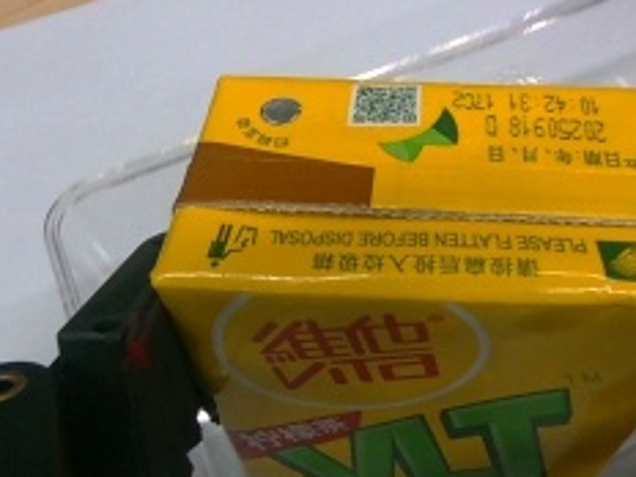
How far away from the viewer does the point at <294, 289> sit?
I'd say 6.9 cm.

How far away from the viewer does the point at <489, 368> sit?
I'd say 7.6 cm.

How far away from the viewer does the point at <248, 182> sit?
I'd say 7.9 cm.

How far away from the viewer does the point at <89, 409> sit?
I'd say 6.9 cm.

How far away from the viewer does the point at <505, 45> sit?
I'd say 25.3 cm.

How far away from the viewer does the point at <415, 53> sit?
I'd say 25.5 cm.

